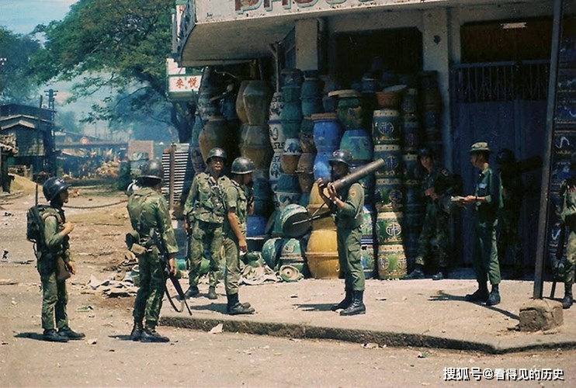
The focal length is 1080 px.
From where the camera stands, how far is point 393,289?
13117mm

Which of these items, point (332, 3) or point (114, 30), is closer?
point (332, 3)

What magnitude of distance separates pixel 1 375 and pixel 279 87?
969 centimetres

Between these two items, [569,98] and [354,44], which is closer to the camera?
[569,98]

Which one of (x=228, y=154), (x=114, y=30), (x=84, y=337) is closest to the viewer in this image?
(x=84, y=337)

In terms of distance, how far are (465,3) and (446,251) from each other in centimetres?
326

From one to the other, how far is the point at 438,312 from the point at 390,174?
345 centimetres

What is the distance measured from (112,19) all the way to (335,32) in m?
33.9

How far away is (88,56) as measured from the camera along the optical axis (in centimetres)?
4966

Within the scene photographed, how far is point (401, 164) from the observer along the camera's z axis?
14297mm

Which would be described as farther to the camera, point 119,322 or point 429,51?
point 429,51

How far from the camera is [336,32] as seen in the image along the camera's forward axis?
15742 millimetres

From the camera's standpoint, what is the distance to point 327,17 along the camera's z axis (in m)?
15.7

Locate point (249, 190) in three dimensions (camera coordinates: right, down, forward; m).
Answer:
(-0.44, -0.04, 12.32)

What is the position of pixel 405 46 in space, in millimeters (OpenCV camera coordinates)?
(1690, -2125, 15531)

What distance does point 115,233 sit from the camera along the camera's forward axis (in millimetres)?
24875

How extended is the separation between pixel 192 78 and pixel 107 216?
542 cm

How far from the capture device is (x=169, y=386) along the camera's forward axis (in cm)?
820

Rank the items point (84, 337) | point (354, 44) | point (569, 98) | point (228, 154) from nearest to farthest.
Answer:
point (84, 337) → point (569, 98) → point (354, 44) → point (228, 154)

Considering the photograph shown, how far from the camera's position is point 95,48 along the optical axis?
161 ft

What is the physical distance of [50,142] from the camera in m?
68.9

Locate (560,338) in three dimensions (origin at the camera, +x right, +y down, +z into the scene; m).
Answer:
(2.37, 1.26, 9.42)

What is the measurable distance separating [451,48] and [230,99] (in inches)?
291
